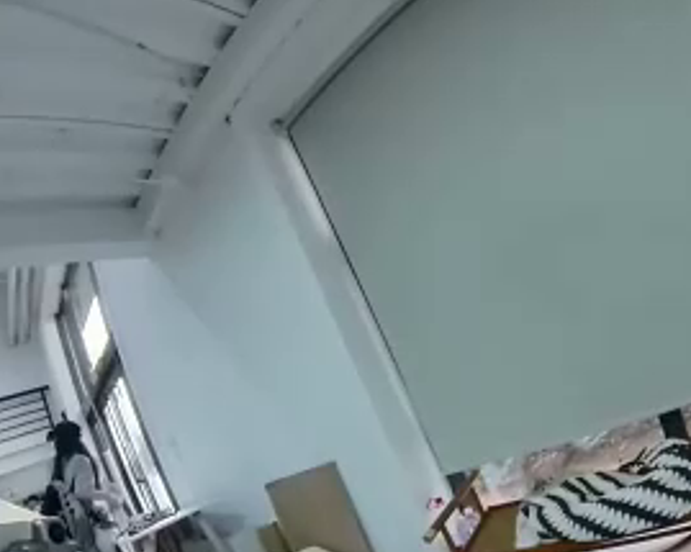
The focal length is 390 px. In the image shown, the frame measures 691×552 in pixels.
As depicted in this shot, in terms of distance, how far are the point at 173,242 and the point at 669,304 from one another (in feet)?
8.314

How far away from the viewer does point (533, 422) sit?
4.013ft

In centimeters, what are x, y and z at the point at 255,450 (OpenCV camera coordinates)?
(-52.3, 93.8, 198.0)

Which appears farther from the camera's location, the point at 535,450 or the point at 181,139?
the point at 181,139

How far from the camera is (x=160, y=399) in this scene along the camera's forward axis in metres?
2.789

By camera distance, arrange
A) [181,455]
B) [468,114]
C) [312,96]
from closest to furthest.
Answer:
[468,114]
[312,96]
[181,455]

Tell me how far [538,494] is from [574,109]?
1.226 meters

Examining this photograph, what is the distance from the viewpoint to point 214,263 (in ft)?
6.990

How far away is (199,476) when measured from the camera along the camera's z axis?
2487 millimetres

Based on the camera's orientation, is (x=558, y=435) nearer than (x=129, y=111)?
Yes

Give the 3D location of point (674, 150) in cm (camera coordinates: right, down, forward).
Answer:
(96.2, -45.7, 98.0)

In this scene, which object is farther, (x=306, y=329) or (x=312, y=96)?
(x=312, y=96)

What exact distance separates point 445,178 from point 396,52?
0.618 m

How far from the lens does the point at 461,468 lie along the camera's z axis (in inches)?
55.25

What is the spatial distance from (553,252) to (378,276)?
72.7 centimetres

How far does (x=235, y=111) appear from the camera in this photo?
6.561 feet

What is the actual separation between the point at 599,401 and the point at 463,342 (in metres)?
0.545

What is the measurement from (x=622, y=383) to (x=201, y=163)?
2257 millimetres

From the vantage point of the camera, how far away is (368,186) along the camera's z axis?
172.5cm

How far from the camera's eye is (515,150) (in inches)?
51.77

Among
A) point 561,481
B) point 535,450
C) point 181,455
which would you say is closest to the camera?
point 561,481

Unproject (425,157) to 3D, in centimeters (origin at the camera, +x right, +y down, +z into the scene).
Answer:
(30.0, -47.0, 154.7)

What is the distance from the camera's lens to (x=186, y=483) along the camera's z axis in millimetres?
2664
